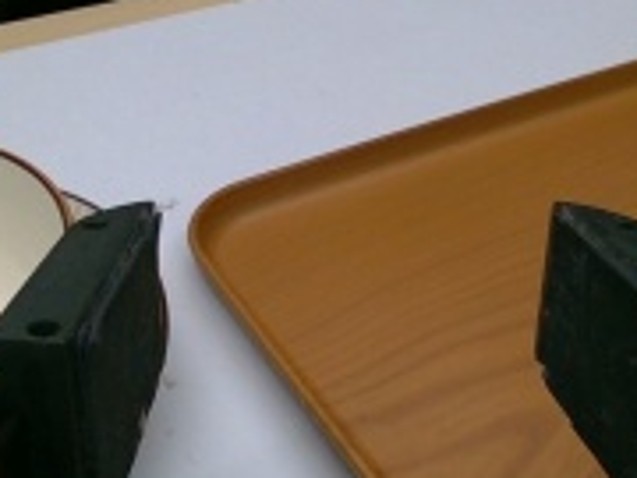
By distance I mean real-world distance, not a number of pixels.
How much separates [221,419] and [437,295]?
84 mm

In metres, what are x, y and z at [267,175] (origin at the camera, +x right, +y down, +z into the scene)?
(-0.020, -0.024, 0.297)

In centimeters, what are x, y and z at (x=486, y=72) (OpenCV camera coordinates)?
(8.7, -8.6, 40.4)

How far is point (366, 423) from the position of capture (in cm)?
21.1

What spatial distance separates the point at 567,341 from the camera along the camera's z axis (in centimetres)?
10.0

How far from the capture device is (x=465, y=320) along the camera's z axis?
0.246m

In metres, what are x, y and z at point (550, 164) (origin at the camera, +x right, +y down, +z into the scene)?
(0.097, -0.031, 0.324)

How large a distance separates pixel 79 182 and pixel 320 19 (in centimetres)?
20.9

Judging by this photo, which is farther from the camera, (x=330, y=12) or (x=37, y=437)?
(x=330, y=12)

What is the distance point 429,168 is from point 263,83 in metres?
0.114

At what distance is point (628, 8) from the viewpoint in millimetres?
478

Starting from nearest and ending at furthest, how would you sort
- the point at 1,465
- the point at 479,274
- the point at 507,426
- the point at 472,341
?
the point at 1,465 < the point at 507,426 < the point at 472,341 < the point at 479,274

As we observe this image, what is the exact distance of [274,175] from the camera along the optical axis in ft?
0.976

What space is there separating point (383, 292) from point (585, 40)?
256 mm

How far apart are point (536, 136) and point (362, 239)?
0.111 metres

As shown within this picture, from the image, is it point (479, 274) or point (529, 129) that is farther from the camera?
point (529, 129)

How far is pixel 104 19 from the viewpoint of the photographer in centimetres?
51.5

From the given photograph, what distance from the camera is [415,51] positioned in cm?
42.6

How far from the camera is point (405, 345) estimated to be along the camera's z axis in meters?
0.237

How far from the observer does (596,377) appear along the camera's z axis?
0.092 m

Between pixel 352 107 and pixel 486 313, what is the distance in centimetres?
15.5

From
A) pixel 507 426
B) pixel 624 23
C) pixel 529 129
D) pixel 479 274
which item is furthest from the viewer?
pixel 624 23
